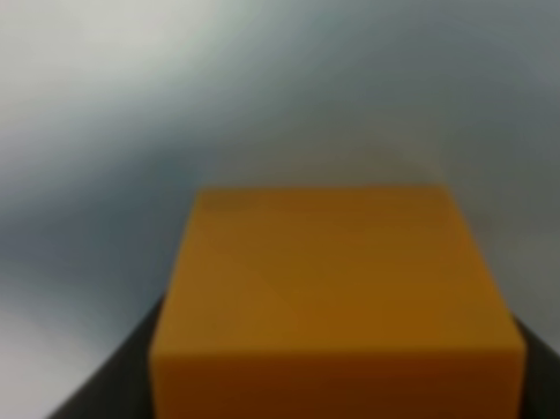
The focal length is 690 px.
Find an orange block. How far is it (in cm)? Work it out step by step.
Position in the image: (337, 304)
Endpoints: (165, 302), (502, 302)
Apparent size = 502 − 165 = 337 px
Real size ≈ 4.2 cm
Distance from the camera = focal length × real size / apparent size = 690 × 4.2 / 337 = 8.6 cm
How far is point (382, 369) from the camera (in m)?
0.08
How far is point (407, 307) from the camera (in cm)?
8.7
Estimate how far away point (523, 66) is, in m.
0.10
